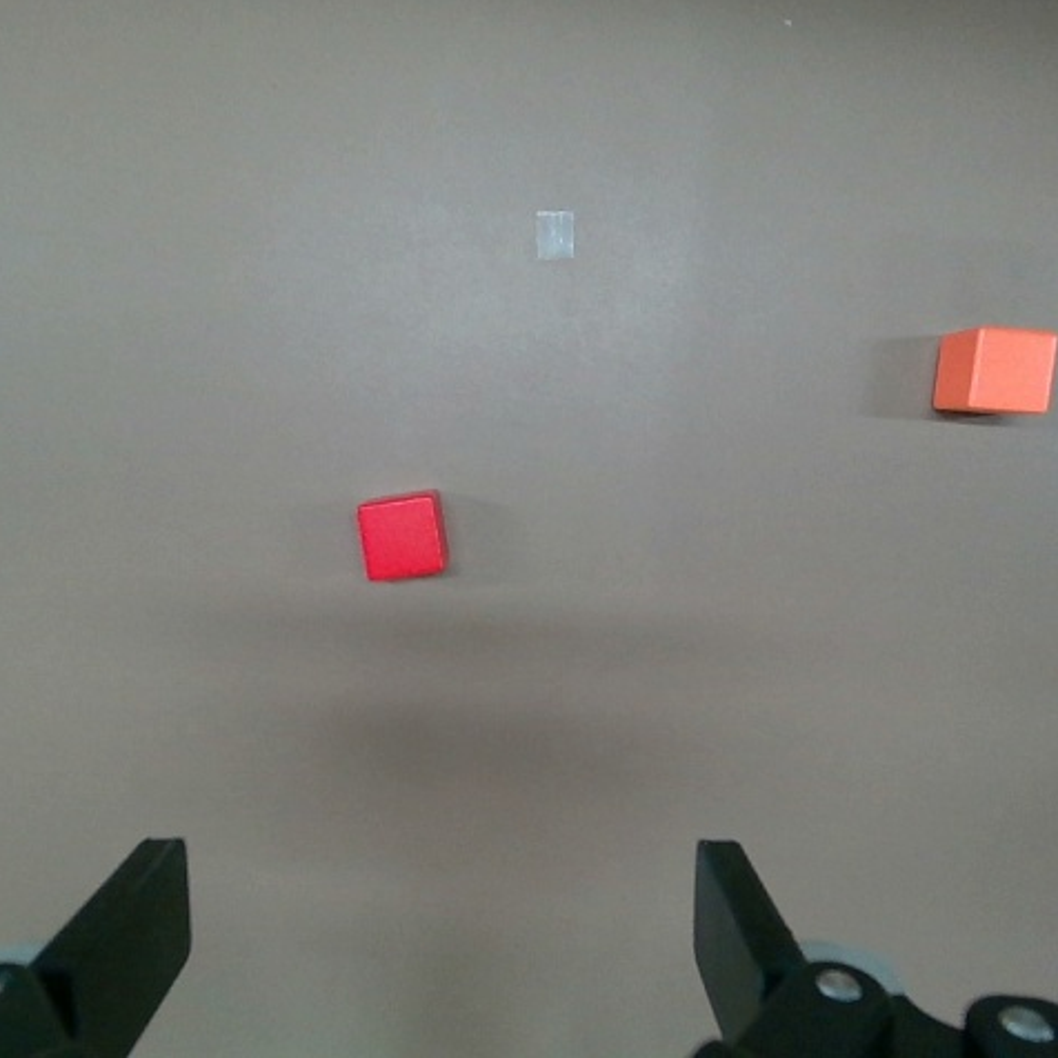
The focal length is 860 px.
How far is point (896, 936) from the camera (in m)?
0.626
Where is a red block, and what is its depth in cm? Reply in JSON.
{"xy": [405, 536], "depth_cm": 54.1}
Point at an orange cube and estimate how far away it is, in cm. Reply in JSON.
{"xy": [992, 370], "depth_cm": 52.1}
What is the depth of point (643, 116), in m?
0.550
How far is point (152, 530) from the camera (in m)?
0.590
